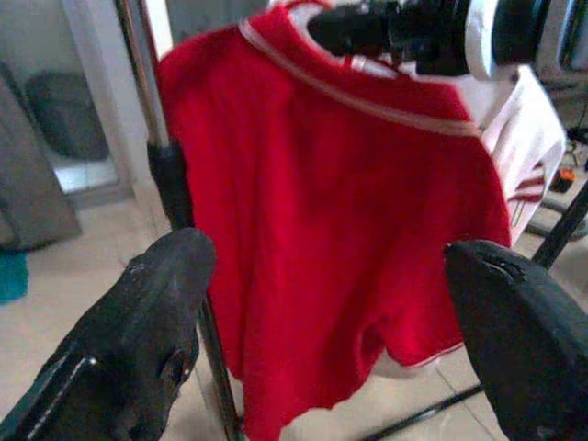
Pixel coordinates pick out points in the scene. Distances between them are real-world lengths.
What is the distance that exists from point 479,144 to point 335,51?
141mm

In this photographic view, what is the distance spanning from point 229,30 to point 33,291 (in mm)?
1032

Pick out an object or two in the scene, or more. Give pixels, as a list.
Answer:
- red shirt (341,211)

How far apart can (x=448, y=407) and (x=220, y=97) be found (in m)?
0.862

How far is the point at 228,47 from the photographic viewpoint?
33.8 centimetres

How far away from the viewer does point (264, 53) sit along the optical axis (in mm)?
327

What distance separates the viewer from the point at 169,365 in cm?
7.0

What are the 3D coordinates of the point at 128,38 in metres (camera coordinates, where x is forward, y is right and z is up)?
(0.259, -0.121, 0.128)

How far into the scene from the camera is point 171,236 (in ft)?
0.284

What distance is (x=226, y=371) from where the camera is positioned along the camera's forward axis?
52.0 centimetres

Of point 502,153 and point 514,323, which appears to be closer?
point 514,323

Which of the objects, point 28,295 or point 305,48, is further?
point 28,295

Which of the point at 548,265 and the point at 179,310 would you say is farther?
the point at 548,265

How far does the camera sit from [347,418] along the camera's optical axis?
0.837 m

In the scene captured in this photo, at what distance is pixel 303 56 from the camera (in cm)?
30.7

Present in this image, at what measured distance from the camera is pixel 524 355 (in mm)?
68

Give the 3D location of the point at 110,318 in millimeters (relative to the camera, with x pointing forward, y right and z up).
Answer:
(62, -32, -17)
